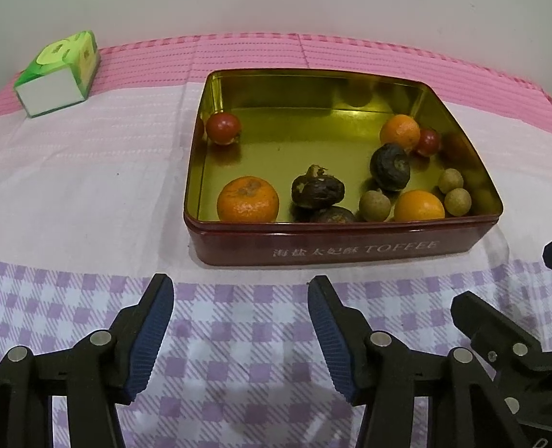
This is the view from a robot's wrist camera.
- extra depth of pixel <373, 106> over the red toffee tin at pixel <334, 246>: 11.1 centimetres.
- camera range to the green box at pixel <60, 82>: 26.4 centimetres.
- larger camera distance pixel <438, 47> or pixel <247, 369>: Pixel <438, 47>.
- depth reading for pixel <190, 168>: 18.1 centimetres.
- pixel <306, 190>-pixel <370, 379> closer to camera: Pixel <370, 379>.
